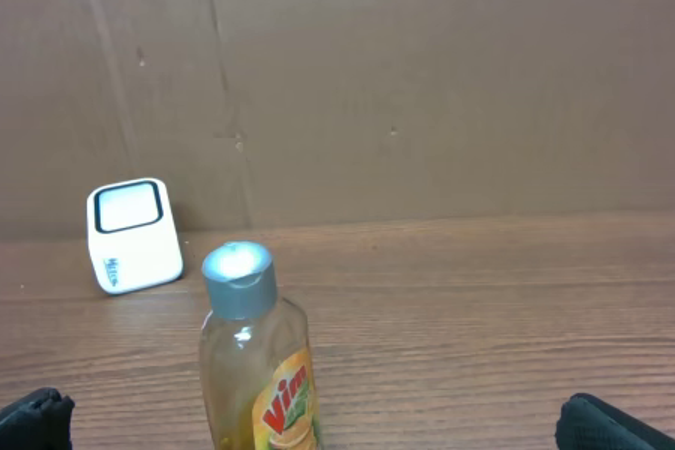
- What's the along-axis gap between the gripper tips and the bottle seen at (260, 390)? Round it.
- ~0.10 m
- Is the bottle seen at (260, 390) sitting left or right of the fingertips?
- Left
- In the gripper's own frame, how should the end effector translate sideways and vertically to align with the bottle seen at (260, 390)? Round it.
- 0.03 m to the left, 0.08 m down
